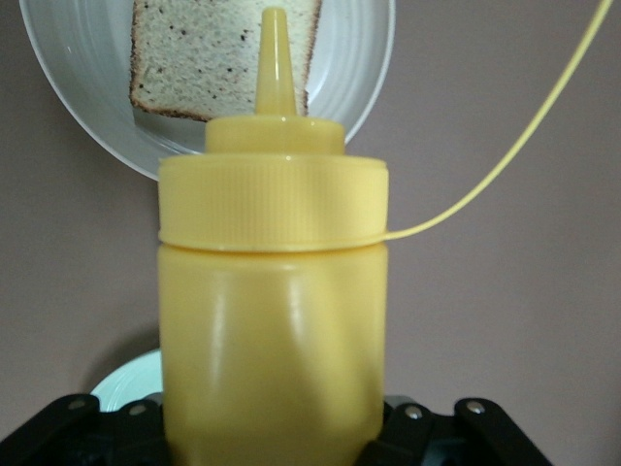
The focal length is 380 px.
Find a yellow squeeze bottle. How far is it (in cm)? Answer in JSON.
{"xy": [273, 257], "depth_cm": 6.9}
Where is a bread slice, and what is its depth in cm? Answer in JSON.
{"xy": [195, 48], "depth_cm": 21.7}
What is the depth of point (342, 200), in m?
0.071
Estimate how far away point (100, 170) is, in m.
0.246
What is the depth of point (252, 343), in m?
0.071
